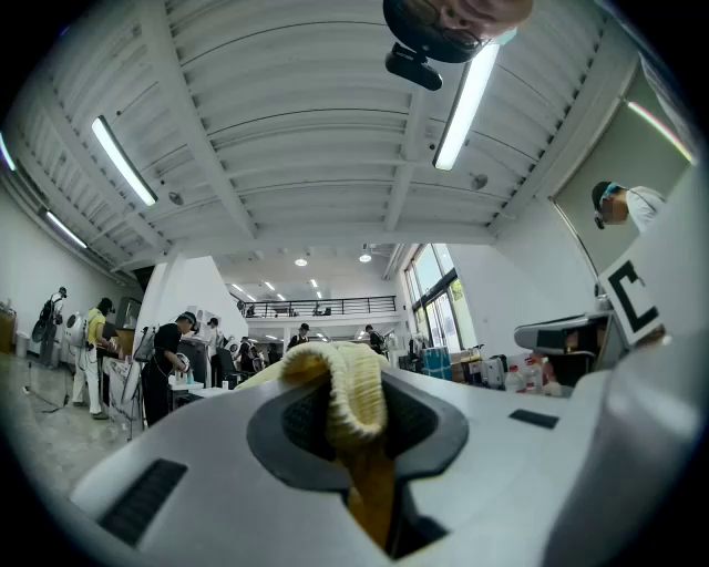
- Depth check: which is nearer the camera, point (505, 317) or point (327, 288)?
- Point (505, 317).
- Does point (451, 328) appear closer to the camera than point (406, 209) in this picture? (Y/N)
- N.
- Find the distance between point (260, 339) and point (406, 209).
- 25.4 feet.
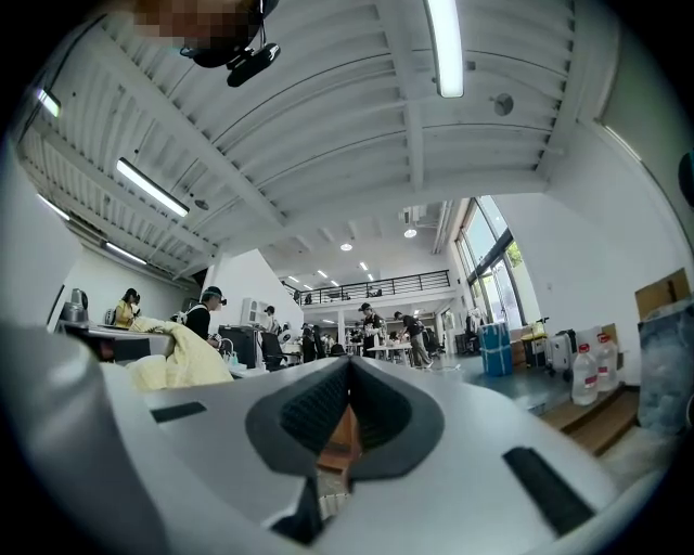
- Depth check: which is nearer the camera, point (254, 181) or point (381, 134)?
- Point (381, 134).
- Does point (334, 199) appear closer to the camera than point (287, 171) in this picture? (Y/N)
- N.
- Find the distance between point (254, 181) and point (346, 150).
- 4.0 feet.
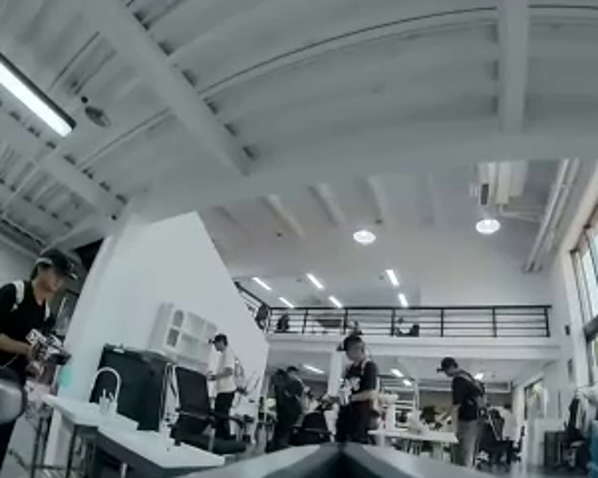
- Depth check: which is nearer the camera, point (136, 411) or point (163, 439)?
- Point (163, 439).
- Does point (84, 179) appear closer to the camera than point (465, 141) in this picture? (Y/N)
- N.
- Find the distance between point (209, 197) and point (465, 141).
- 6.8 feet.
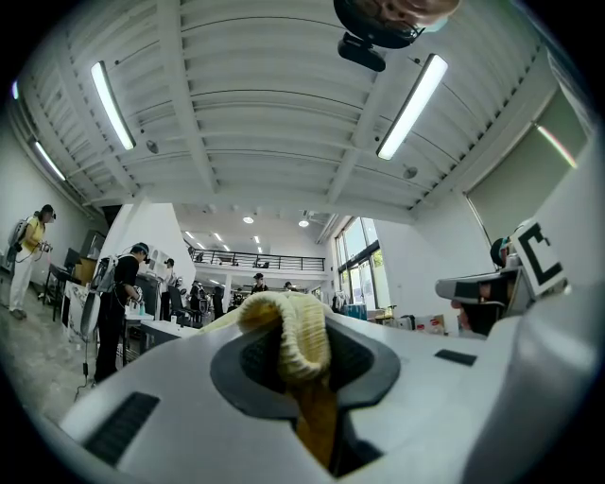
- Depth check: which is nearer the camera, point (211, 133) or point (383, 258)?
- Point (211, 133).
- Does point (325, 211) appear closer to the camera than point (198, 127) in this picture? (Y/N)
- N.
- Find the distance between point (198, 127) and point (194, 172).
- 2.6 feet.
